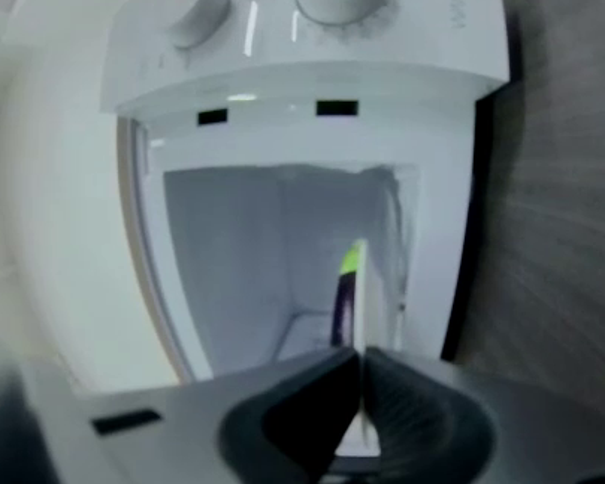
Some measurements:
### Work out how far the point at 175,298 is from the camera's viewpoint. Measure in cm. Tell me briefly.
Roughly 18 cm.

### Is the point at 308,96 or is the point at 529,147 the farther one from the camera? Answer in a sentence.
The more distant is the point at 308,96.

### The point at 516,357 is how far from the camera in cm? Tell me briefly.
Roughly 7 cm from the viewpoint.

### For this image, determine the depth of the point at 514,260. Measure in cm. Answer in a sentence.
It's roughly 8 cm from the lens.

### Judging from the image, how far is the point at 175,298 from the point at 514,260 in cm? Tell me briefly.
Estimated: 24 cm.

### Estimate how far the point at 190,265 lies from the point at 308,96 in the physical scene. Measure in cm. Tell me briefly.
Straight line: 16 cm.

### distance camera the point at 174,214
Measure in cm. Tell me briefly.
Looks like 17 cm.

### What distance separates the point at 190,265 from the camera in cm? Answer in a sentence.
The camera is 19 cm from the point at 190,265.

